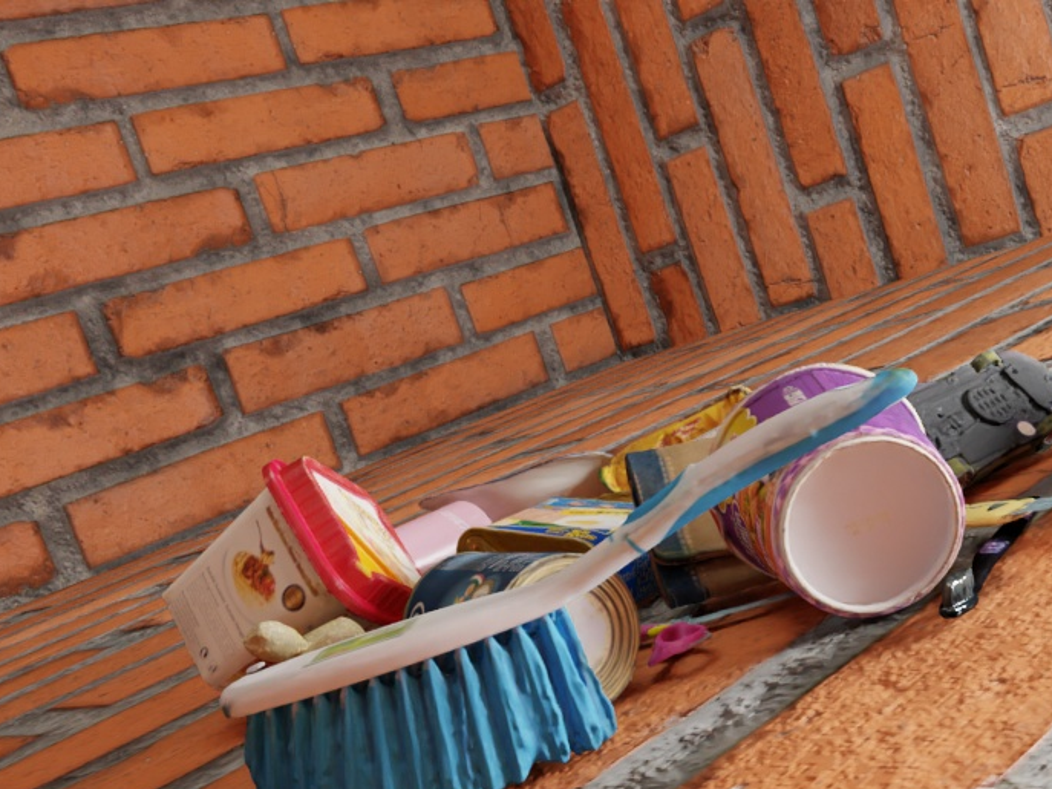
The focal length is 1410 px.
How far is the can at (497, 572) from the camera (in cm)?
66.1
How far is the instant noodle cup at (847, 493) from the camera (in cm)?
64.5
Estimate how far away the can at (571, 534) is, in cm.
81.2
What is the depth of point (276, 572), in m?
0.798
